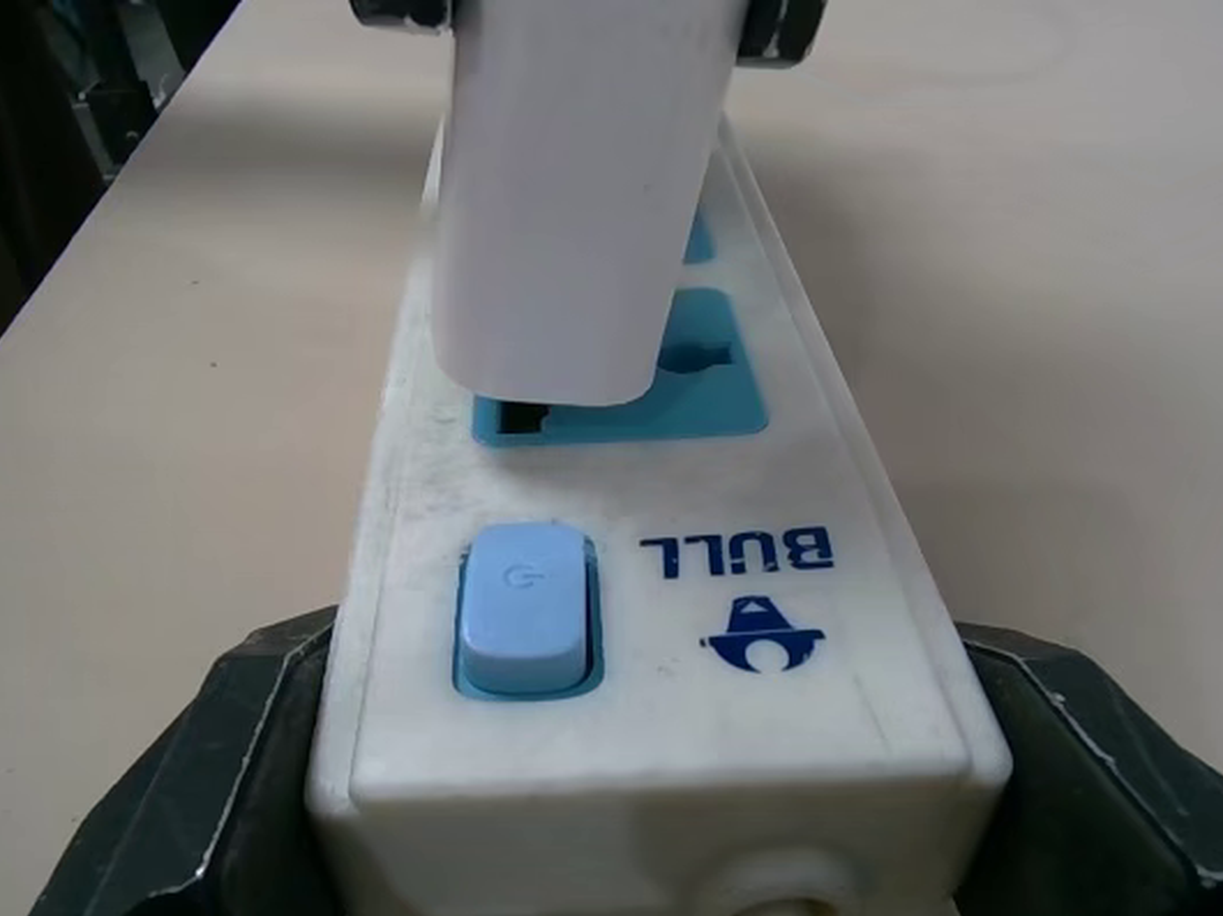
1. Could you tell me the width of the pale blue switch?
1.1 cm
